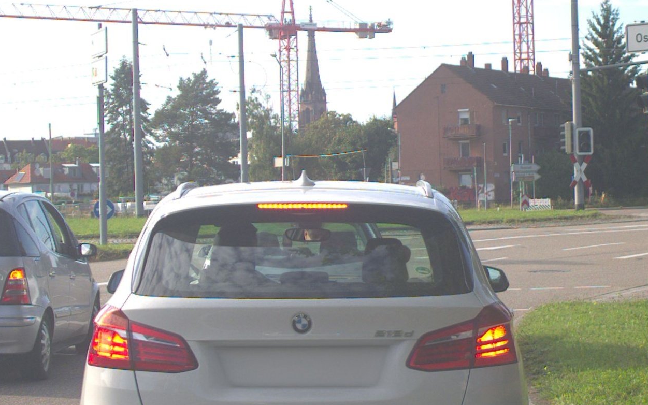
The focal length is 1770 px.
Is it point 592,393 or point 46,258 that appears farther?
point 46,258

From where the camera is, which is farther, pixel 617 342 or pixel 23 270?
pixel 617 342

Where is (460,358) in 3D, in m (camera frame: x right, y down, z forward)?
(0.51, 0.58, 6.57)

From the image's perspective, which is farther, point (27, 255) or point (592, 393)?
point (27, 255)

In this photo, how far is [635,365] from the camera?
1330 cm

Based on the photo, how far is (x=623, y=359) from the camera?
45.0ft

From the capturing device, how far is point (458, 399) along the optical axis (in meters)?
6.51

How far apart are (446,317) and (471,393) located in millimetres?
294

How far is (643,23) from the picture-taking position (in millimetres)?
24325

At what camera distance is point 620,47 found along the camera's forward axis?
24.2 metres

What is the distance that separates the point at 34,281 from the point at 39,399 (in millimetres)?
1286

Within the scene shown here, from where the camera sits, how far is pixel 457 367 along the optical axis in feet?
21.5

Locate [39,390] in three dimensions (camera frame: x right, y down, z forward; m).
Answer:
(-2.22, 1.46, 13.86)

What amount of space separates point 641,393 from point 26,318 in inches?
198

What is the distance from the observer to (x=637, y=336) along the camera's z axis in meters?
15.5

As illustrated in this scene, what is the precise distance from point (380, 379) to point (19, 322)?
787 centimetres

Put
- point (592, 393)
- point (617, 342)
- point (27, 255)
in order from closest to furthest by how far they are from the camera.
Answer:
point (592, 393) < point (27, 255) < point (617, 342)

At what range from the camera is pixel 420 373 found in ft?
21.3

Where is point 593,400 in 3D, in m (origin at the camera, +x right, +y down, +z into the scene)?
(1.73, 1.26, 11.34)

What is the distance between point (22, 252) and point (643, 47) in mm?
12323

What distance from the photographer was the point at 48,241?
14402 millimetres

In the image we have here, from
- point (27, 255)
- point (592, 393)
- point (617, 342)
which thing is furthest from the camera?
point (617, 342)

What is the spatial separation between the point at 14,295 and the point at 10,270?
0.67 ft
